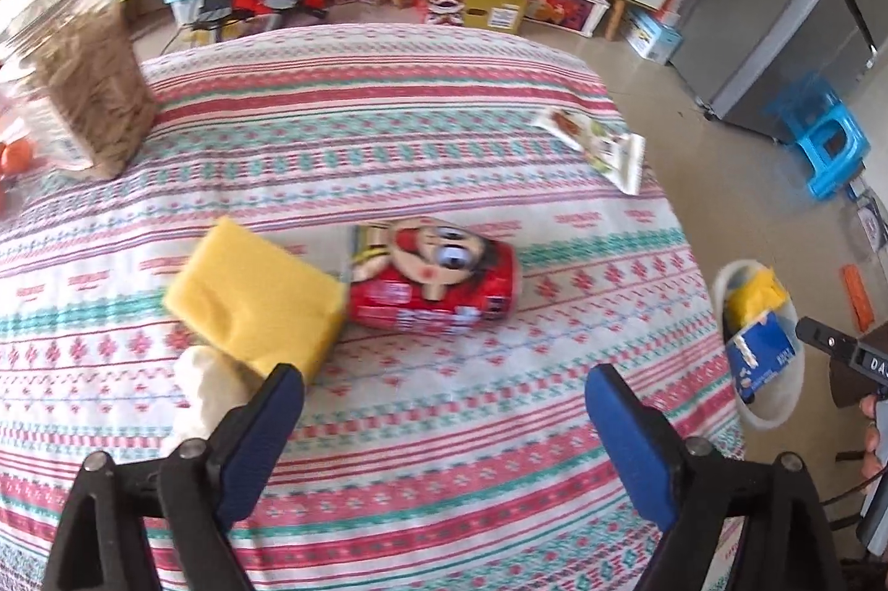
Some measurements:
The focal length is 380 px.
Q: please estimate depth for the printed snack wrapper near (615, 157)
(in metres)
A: About 0.277 m
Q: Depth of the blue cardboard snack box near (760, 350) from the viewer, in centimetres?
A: About 25.9 cm
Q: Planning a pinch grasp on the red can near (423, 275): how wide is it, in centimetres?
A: About 5.7 cm
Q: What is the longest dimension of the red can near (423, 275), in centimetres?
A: About 8.0 cm
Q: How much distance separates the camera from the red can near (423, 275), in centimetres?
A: About 17.5 cm
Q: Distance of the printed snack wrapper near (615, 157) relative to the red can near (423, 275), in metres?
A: About 0.203 m
